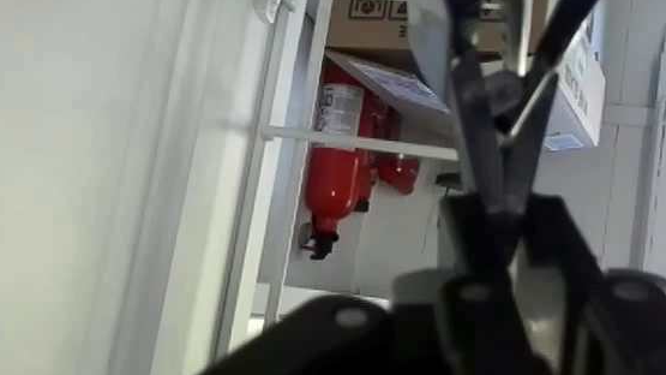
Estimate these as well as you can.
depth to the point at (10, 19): 23 cm
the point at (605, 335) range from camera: 12 cm
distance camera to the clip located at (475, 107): 15 cm
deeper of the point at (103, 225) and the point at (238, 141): the point at (238, 141)
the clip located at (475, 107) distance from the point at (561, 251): 3 cm
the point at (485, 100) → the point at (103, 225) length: 17 cm
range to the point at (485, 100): 15 cm
